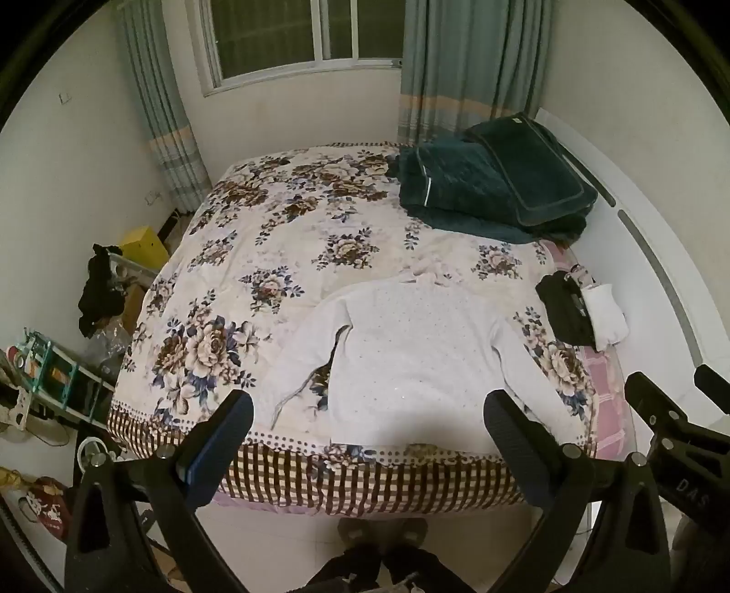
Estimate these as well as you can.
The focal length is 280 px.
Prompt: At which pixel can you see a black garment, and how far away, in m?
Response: (566, 310), 0.80 metres

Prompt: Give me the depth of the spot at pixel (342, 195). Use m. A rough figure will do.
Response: 1.19 metres.

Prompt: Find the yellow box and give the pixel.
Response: (141, 246)

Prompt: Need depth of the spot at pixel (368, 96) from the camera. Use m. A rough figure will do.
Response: It's 1.40 metres away.

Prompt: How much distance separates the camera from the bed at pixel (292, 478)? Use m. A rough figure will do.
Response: Approximately 0.61 metres.

